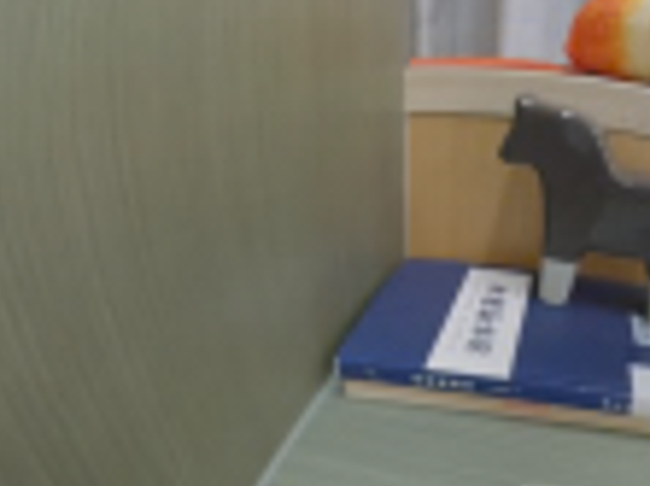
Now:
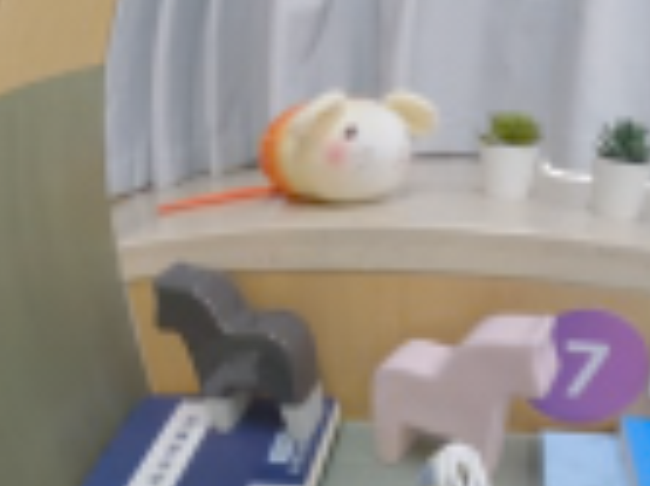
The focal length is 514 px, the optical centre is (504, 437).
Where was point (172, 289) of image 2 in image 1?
[549, 113]
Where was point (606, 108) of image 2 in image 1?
out of view
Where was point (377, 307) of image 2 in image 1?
out of view
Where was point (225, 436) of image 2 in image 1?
[558, 309]
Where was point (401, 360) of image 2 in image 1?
out of view
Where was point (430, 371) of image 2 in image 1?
out of view
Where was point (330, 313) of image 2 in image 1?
out of view
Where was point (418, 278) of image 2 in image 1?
out of view
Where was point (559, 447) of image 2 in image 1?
out of view
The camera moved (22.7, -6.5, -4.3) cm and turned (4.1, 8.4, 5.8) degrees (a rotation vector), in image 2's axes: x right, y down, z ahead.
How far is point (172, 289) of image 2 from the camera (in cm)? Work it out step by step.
In image 1: (549, 113)
Lens distortion: too large to triangulate
Depth by eye ≈ 32.8 cm
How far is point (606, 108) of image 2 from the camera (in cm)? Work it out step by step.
In image 1: out of view, so can't triangulate
Depth by eye ≈ 64.2 cm
